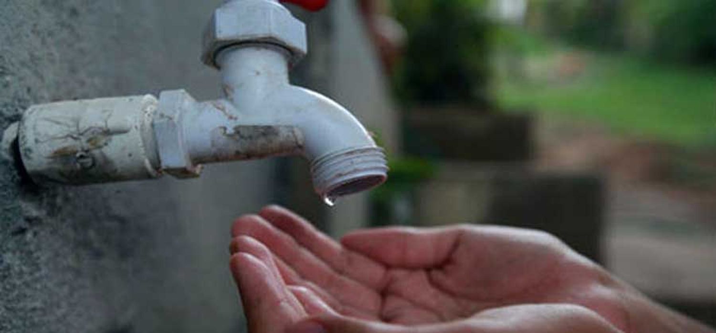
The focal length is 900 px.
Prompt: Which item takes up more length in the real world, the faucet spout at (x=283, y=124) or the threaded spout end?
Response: the faucet spout

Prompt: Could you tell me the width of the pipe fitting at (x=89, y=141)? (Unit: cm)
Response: approximately 2.7 cm

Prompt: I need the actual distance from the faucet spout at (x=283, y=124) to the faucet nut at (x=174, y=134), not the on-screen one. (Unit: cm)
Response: approximately 3.6 cm

